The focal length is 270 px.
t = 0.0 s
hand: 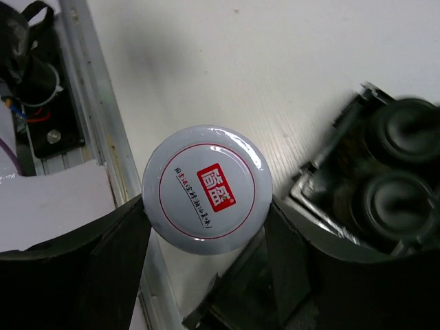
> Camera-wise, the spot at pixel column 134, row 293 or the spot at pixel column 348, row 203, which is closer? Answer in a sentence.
Depth-wise, of the spot at pixel column 134, row 293 and the spot at pixel column 348, row 203, the nearer is the spot at pixel column 134, row 293.
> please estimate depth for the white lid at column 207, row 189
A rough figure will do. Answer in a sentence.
The distance between the lens and the white lid at column 207, row 189 is 124 millimetres.
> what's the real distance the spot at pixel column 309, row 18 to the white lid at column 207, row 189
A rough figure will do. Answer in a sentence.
The estimated distance from the white lid at column 207, row 189 to the spot at pixel column 309, row 18 is 364 millimetres.
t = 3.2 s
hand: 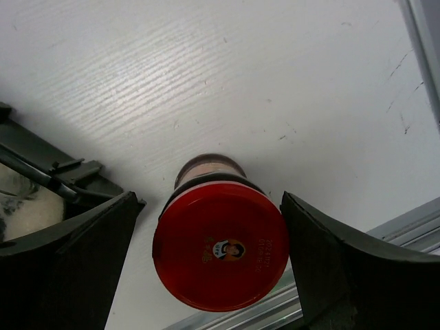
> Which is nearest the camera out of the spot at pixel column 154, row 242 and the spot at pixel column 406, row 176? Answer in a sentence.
Measured from the camera, the closer of the spot at pixel column 154, row 242 and the spot at pixel column 406, row 176 is the spot at pixel column 154, row 242.
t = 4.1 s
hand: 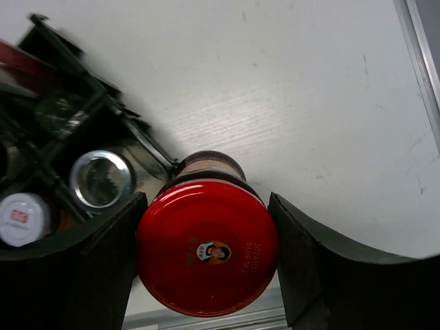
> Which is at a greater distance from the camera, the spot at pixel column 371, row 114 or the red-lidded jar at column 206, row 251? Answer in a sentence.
Comparing the red-lidded jar at column 206, row 251 and the spot at pixel column 371, row 114, the more distant object is the spot at pixel column 371, row 114.
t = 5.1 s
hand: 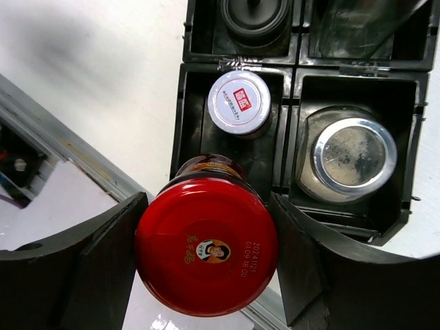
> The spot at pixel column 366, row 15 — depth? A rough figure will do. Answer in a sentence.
The image puts the spot at pixel column 366, row 15 at a depth of 263 millimetres.
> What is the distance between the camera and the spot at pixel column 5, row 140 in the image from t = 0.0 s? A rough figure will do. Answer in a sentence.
Relative to the camera, the spot at pixel column 5, row 140 in the image from t = 0.0 s sits at a depth of 389 millimetres.
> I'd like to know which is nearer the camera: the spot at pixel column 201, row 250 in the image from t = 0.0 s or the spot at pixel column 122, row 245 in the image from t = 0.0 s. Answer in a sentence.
Between the spot at pixel column 201, row 250 in the image from t = 0.0 s and the spot at pixel column 122, row 245 in the image from t = 0.0 s, the one that comes first in depth is the spot at pixel column 122, row 245 in the image from t = 0.0 s.
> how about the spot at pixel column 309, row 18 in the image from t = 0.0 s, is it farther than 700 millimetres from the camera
No.
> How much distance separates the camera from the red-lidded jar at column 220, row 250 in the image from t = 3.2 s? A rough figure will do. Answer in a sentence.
Along the camera's viewing axis, the red-lidded jar at column 220, row 250 in the image from t = 3.2 s is 120 millimetres out.
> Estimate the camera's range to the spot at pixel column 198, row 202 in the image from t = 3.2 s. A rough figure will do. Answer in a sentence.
The distance from the camera to the spot at pixel column 198, row 202 in the image from t = 3.2 s is 116 millimetres.
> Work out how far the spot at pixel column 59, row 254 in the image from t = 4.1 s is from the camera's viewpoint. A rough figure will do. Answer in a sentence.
Seen from the camera, the spot at pixel column 59, row 254 in the image from t = 4.1 s lies at a depth of 69 millimetres.
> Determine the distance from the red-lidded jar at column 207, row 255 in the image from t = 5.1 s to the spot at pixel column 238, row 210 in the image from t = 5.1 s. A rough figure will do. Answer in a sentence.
The red-lidded jar at column 207, row 255 in the image from t = 5.1 s and the spot at pixel column 238, row 210 in the image from t = 5.1 s are 23 millimetres apart.
